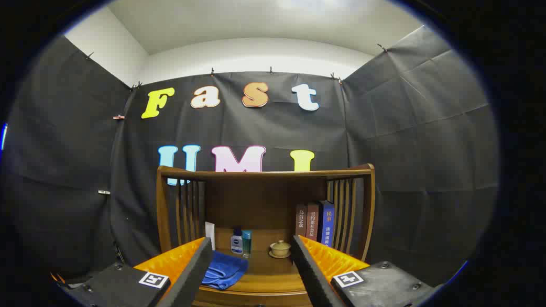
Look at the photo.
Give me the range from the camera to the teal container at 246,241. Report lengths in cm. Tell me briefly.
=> The camera is 56.1 centimetres from the teal container at 246,241.
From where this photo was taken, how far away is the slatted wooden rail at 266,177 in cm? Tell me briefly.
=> It's 38.4 centimetres away.
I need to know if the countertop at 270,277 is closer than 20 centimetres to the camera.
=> no
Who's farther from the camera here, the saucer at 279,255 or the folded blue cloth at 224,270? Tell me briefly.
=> The saucer is further away.
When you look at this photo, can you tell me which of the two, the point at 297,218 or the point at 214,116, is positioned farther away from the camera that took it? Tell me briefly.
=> I think the point at 214,116.
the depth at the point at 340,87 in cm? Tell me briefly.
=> Estimated at 130.1 centimetres.
